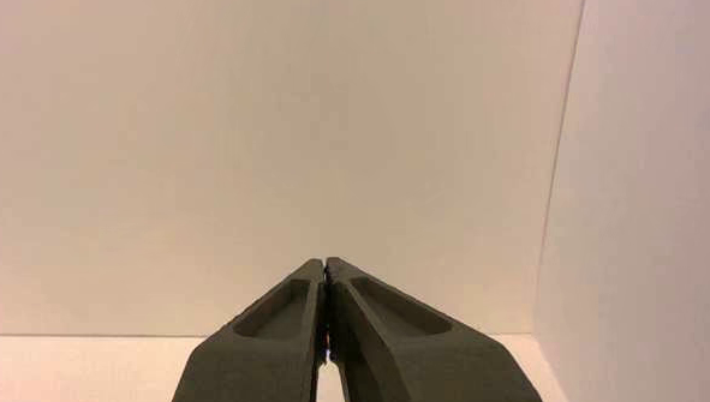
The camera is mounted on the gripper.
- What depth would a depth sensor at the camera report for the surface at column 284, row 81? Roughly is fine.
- 553 millimetres.
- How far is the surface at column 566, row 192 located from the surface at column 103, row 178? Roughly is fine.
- 542 millimetres.
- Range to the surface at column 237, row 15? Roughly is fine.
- 523 millimetres.
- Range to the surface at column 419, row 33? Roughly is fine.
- 554 millimetres.
